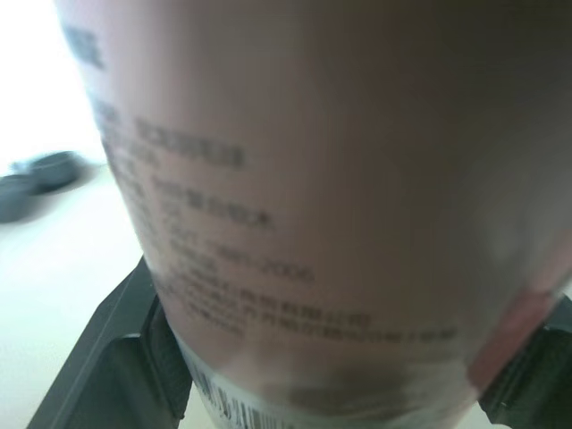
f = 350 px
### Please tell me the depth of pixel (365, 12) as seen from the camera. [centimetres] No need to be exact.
It's about 3 cm away.

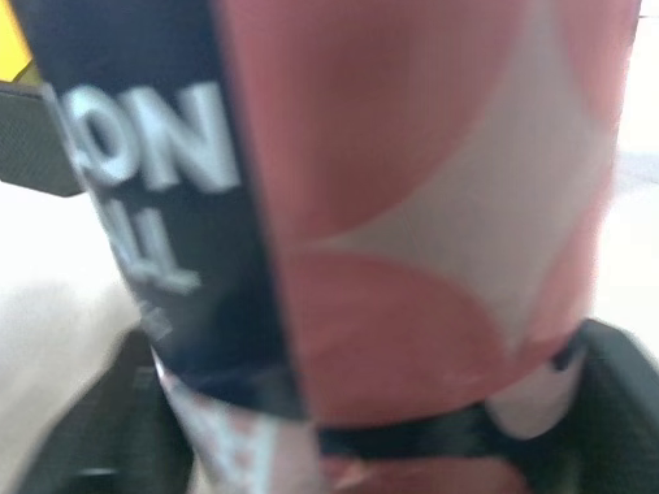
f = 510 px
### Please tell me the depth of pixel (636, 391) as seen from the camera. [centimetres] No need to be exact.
It's about 6 cm away.

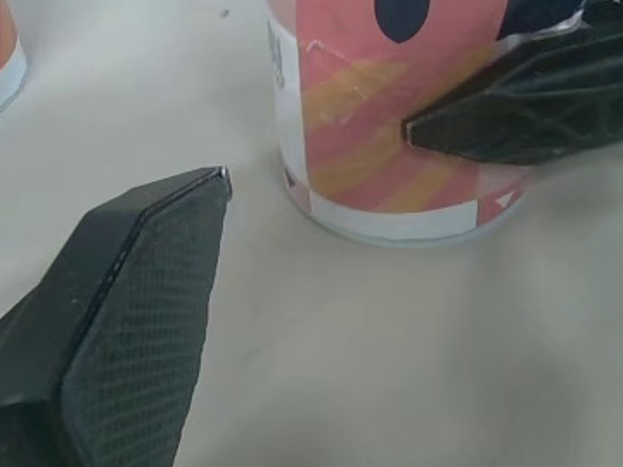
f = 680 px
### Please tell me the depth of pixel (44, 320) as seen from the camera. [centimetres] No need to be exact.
It's about 7 cm away.

